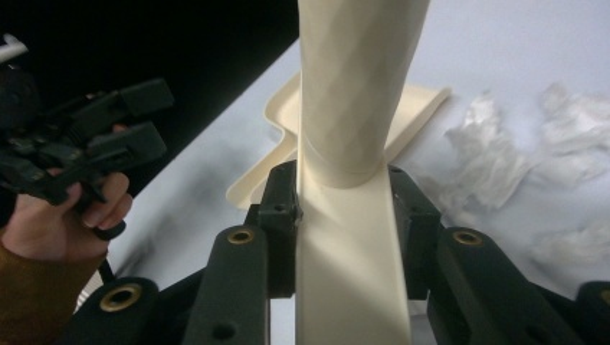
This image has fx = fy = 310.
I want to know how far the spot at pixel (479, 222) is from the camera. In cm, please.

18.4

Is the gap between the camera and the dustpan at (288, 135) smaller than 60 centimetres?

yes

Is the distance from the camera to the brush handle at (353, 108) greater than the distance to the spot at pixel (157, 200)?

no

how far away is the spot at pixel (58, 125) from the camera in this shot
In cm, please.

23.5

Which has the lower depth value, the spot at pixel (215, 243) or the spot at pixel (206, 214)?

spot at pixel (215, 243)

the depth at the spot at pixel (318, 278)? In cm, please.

7.5

